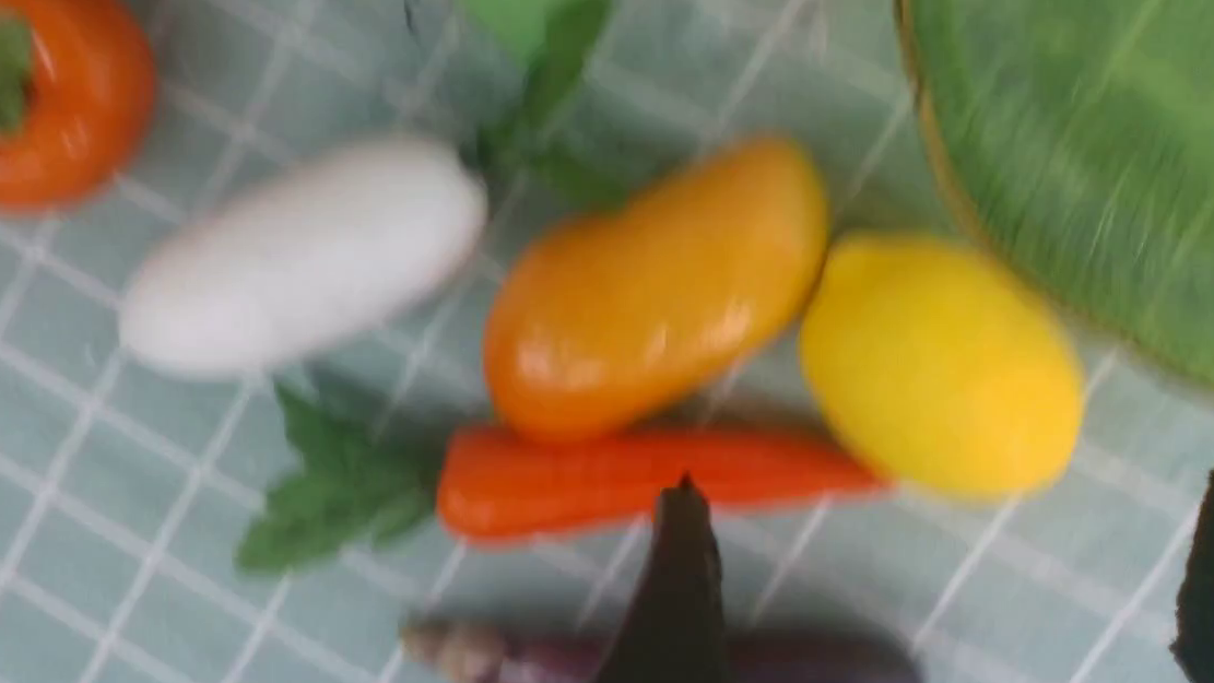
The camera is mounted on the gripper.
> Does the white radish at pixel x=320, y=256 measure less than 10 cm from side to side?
Yes
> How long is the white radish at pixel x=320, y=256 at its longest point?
Around 12.1 cm
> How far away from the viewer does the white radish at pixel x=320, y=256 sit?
Around 29.6 cm
